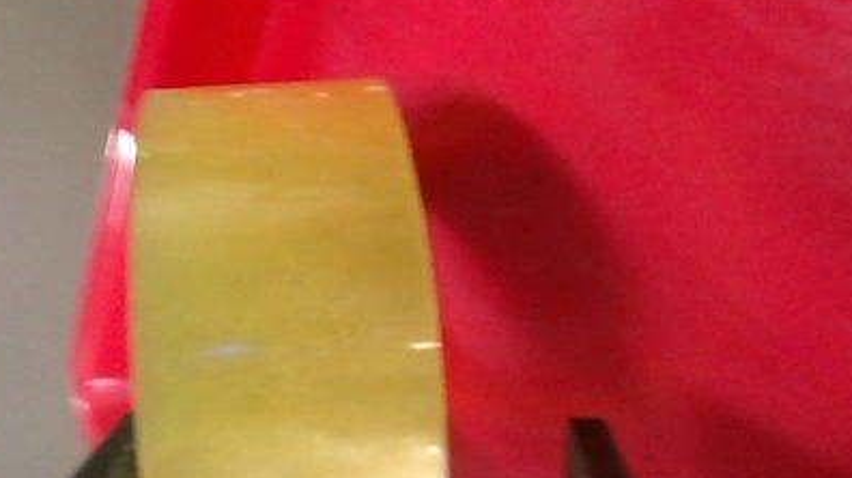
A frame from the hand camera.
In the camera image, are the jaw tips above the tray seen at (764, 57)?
No

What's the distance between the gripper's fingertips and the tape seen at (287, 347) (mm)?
approx 52 millimeters

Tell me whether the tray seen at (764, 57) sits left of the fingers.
No

